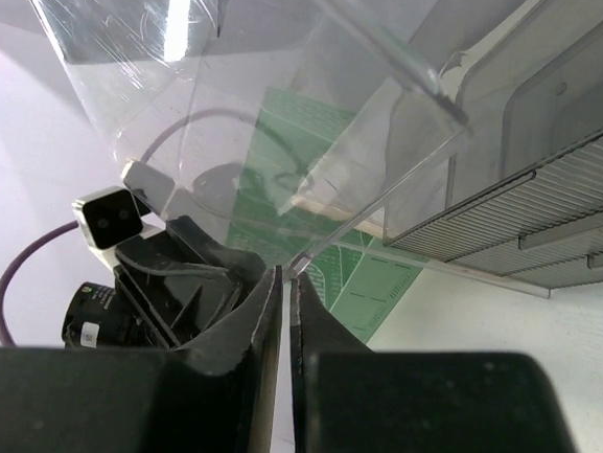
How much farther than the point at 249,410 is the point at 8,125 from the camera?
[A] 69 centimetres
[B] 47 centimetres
A

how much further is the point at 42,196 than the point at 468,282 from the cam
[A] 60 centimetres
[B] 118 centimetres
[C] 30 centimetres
C

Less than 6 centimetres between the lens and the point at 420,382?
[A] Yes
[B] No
A

